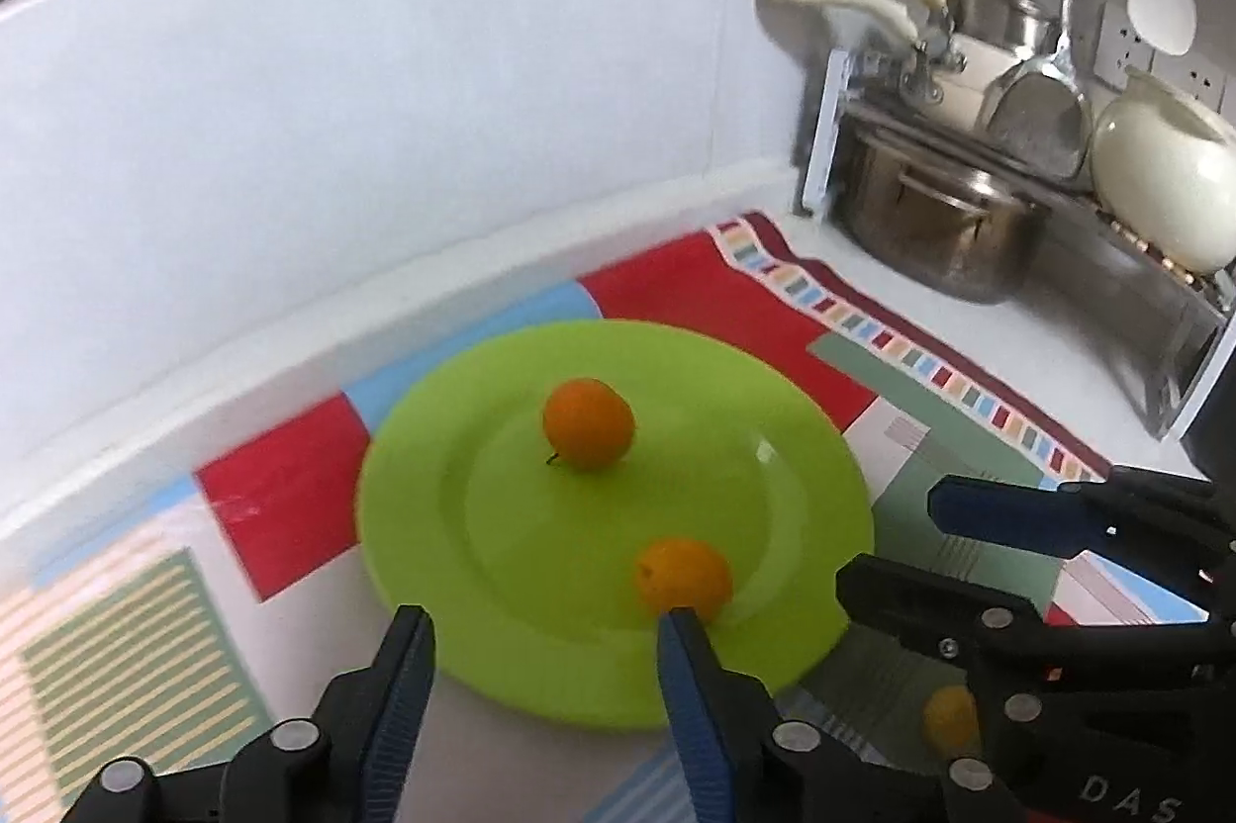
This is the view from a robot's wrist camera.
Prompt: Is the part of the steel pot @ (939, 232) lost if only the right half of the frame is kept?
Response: No

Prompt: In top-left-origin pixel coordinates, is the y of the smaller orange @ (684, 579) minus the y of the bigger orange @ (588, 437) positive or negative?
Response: Positive

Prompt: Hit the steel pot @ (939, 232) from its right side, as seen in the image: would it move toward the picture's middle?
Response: Yes

